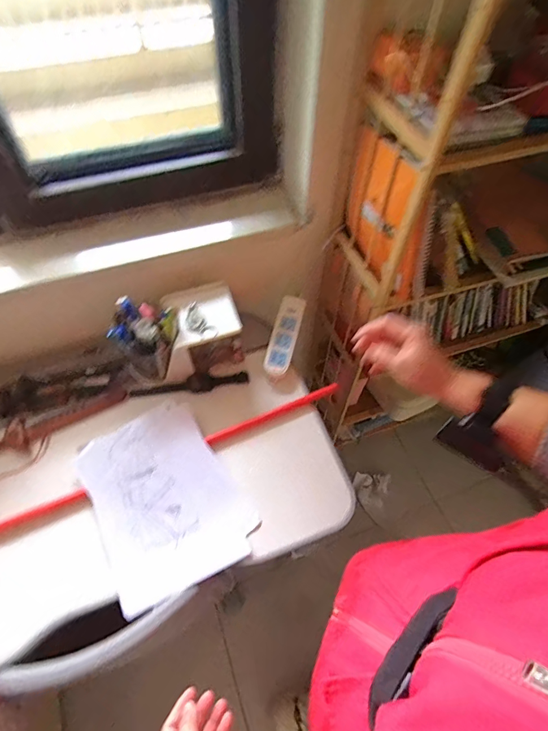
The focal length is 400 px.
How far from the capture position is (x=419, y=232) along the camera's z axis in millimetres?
640

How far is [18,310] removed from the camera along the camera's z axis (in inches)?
31.15

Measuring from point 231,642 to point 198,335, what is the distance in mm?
974

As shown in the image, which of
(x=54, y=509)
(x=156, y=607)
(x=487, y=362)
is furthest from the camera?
(x=487, y=362)

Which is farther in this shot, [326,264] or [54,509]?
[326,264]

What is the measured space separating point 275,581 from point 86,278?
1.059 meters

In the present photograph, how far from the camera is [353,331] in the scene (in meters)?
0.988

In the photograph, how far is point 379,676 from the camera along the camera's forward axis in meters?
0.319

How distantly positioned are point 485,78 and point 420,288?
32.2cm

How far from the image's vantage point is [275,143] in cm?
82.9

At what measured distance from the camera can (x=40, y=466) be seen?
717 mm

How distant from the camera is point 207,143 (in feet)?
2.599

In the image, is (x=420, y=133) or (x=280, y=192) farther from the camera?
(x=280, y=192)

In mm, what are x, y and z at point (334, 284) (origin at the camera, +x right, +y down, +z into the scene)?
(140, -188, 930)

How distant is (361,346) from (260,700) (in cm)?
115.0

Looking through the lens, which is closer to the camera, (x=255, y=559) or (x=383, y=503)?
(x=255, y=559)

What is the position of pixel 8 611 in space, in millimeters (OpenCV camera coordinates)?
(-407, 377, 611)

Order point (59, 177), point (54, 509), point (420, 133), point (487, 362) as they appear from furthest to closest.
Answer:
point (487, 362)
point (59, 177)
point (54, 509)
point (420, 133)

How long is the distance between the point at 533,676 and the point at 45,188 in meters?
0.946

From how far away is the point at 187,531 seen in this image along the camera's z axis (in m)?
0.674

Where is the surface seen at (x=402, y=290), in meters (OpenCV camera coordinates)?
(0.244, -0.143, 0.757)

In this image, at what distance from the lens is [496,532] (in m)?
0.410

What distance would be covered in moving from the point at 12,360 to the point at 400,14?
88.6 centimetres
